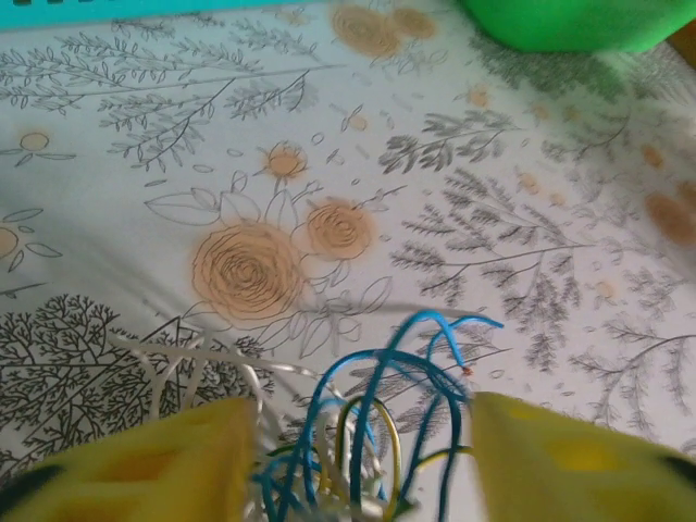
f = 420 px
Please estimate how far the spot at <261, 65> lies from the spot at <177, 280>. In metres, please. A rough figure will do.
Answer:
0.12 m
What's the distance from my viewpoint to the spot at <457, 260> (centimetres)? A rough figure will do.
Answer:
19 cm
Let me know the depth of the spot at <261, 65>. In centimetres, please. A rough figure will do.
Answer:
20 cm
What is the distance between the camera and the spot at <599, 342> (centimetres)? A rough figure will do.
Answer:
19 cm
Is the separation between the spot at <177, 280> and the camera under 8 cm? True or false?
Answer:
false
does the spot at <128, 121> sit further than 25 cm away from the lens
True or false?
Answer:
false
